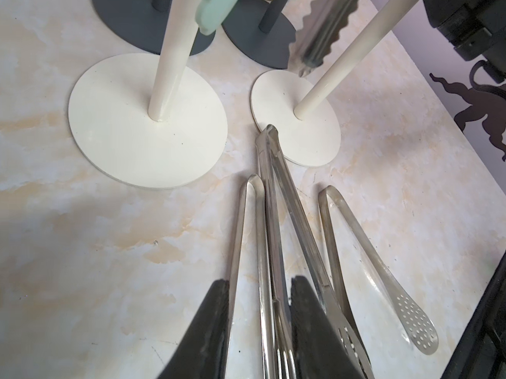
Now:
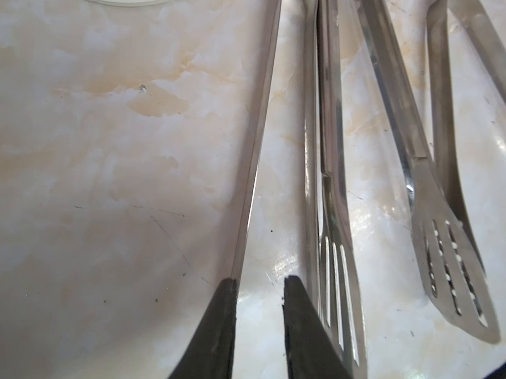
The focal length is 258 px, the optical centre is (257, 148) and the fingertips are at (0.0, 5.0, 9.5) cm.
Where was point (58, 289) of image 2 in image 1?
out of view
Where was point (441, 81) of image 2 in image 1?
[329, 237]
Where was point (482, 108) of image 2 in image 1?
[354, 252]
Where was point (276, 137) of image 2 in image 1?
[241, 276]
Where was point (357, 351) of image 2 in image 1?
out of view
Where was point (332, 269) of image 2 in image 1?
[284, 374]
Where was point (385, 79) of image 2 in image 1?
[302, 237]
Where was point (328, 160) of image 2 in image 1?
[276, 290]
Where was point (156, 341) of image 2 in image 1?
out of view
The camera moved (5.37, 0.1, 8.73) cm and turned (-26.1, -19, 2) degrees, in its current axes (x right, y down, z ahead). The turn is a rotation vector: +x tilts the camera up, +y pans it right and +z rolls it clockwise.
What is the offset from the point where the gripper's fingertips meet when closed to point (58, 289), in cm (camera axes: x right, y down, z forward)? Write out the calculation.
Match in image 1: out of view, so can't triangulate
Depth ≈ 12.4 cm
Right of the camera ≈ -9.6 cm
Down from the camera ≈ 6.4 cm
From the fingertips = (right, down, depth) - fingertips = (-9.6, 6.4, 12.4) - (0.0, 5.0, 9.5) = (-9.6, 1.4, 2.9) cm
Between the fingers? no
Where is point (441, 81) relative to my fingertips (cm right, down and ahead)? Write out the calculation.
Match in image 1: (329, 237)
Lens distortion: small, but non-square pixels can throw off triangulation
Depth ≈ 15.5 cm
Right of the camera ≈ 11.1 cm
Down from the camera ≈ -3.7 cm
From the fingertips = (right, down, depth) - fingertips = (11.1, -3.7, 15.5) - (0.0, 5.0, 9.5) = (11.1, -8.7, 6.0) cm
Between the fingers? no
